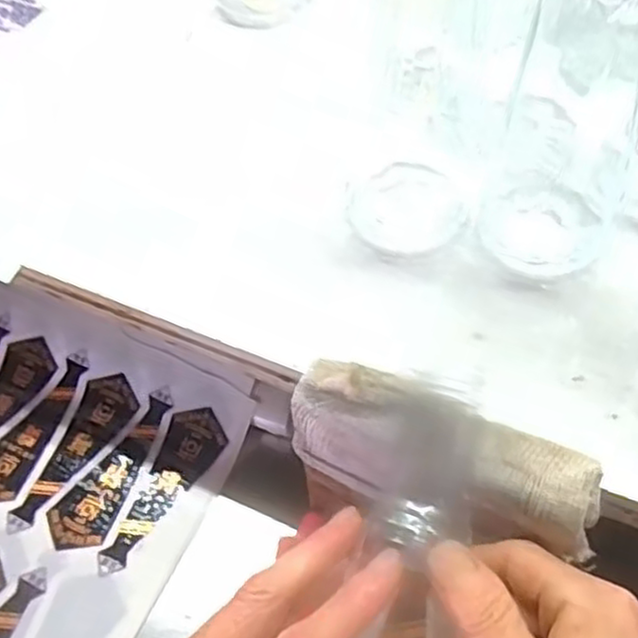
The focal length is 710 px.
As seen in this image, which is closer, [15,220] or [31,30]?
[15,220]

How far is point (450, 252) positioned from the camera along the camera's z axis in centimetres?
36.0

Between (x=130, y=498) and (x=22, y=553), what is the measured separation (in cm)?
6.4

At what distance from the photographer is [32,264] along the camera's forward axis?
38.4cm

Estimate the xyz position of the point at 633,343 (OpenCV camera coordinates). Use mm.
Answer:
(149, 11, 328)

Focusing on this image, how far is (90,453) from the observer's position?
44.4 cm

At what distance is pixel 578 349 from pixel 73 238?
10.59 inches

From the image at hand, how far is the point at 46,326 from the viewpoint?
1.583ft

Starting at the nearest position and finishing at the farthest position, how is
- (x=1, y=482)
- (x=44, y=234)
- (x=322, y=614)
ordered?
(x=322, y=614) < (x=44, y=234) < (x=1, y=482)

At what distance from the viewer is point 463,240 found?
1.188 ft

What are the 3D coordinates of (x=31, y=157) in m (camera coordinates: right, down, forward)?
(-0.166, -0.093, 0.427)

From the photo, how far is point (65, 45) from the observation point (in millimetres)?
490

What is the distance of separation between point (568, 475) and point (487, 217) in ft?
0.505

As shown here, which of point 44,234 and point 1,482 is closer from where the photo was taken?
point 44,234

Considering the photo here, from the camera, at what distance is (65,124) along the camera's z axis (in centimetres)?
44.4

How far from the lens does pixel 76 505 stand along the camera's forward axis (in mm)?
424

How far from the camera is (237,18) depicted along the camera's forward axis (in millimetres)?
485

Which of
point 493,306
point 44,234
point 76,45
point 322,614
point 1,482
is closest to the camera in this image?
point 322,614

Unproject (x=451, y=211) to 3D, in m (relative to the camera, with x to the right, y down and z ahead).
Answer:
(0.070, -0.056, 0.372)

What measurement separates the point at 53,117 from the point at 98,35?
82mm

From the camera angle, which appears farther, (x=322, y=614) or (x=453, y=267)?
(x=453, y=267)

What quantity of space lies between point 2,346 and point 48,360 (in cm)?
3.6

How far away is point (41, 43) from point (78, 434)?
0.861 ft
